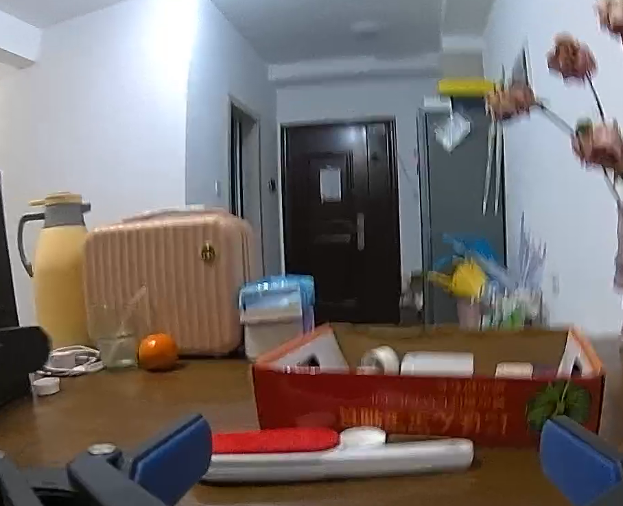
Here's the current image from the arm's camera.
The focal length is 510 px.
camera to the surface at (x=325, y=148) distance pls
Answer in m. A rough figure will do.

5.2 m

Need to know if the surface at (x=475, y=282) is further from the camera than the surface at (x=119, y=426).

yes

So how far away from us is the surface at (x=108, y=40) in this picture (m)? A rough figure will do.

3.2 m

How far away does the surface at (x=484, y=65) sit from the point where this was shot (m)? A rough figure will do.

3.6 m

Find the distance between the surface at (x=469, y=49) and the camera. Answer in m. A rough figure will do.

3.8 m

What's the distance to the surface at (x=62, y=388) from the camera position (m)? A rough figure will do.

0.7 m

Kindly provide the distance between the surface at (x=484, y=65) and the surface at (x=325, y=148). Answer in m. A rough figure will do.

2.0 m

